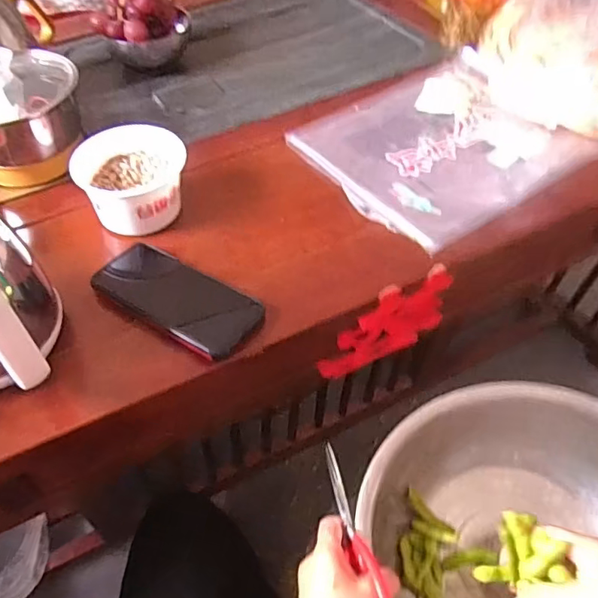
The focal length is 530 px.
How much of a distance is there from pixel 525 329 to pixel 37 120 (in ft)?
4.082

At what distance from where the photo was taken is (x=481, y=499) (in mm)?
544

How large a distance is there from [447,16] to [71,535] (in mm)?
1106

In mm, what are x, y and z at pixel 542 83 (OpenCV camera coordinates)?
(285, -255, 695)

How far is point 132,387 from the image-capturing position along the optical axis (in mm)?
442

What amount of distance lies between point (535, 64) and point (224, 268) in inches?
17.91

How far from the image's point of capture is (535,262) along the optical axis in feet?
2.400

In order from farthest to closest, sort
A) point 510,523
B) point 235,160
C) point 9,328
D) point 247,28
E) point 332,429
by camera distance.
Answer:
point 332,429 → point 247,28 → point 235,160 → point 510,523 → point 9,328

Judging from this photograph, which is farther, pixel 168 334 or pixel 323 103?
pixel 323 103

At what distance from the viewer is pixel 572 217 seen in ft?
2.313

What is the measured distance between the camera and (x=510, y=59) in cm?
70.7

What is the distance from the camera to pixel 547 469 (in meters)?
0.557

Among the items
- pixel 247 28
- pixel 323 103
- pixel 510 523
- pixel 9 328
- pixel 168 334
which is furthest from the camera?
pixel 247 28

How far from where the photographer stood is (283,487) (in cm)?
111.5

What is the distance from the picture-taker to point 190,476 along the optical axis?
971mm

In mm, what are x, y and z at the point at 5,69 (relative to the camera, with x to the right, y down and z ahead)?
(-333, -260, 577)

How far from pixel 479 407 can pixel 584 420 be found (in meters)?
0.085

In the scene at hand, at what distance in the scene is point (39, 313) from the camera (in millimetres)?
448

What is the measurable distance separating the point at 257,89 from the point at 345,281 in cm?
38.8

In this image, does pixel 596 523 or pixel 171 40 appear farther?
pixel 171 40

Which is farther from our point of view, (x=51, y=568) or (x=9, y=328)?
(x=51, y=568)

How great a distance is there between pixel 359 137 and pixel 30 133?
0.394 m

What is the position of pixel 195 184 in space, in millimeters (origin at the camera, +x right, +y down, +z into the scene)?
(-123, -133, 618)
